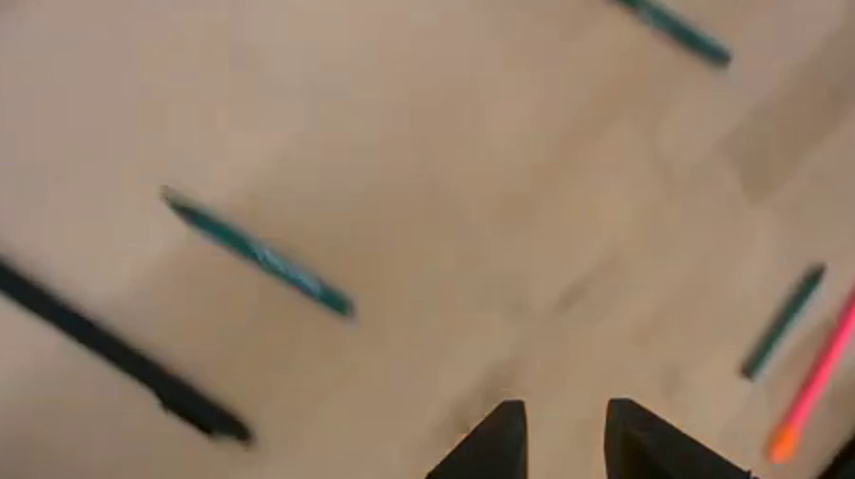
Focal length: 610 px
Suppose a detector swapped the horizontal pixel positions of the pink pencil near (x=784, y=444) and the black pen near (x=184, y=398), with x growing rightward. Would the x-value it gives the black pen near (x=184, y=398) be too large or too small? too large
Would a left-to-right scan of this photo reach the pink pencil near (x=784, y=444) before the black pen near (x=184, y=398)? no
